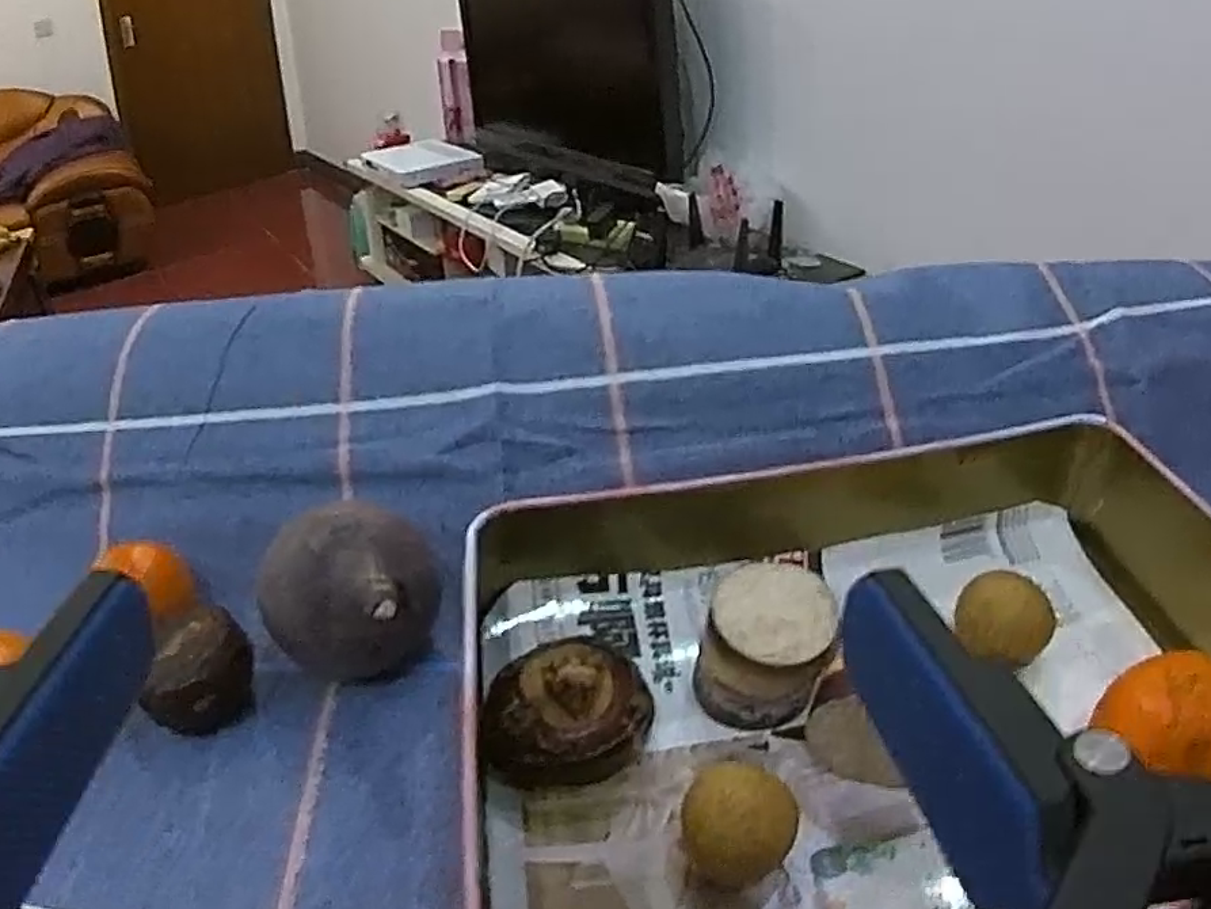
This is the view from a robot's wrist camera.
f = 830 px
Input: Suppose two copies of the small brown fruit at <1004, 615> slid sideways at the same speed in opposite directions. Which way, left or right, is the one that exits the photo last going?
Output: left
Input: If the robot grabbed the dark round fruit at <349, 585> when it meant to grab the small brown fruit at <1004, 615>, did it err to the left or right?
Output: left
